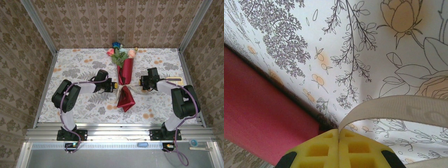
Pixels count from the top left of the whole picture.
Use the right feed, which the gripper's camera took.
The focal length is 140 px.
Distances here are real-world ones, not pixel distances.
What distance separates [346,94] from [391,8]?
8.0 cm

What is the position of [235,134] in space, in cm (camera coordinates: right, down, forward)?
(-12.5, 6.3, 16.7)

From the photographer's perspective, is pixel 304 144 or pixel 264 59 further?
pixel 264 59

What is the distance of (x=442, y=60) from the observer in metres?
0.06

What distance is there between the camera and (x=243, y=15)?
14.0 centimetres

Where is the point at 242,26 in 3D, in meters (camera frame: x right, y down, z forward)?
(-0.109, -0.066, 0.155)

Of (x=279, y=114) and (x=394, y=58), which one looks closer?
(x=394, y=58)

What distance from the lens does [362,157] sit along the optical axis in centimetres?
5.8

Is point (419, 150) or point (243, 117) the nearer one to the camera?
point (419, 150)

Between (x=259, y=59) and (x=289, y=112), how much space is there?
8.7 centimetres

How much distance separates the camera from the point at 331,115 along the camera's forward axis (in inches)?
6.85

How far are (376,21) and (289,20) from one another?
0.227 ft

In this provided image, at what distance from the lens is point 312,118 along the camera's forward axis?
210 mm

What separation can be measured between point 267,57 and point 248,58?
65mm

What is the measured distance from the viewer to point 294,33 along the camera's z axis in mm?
112

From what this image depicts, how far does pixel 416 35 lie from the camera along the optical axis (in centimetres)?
6.3

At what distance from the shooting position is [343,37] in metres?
0.09
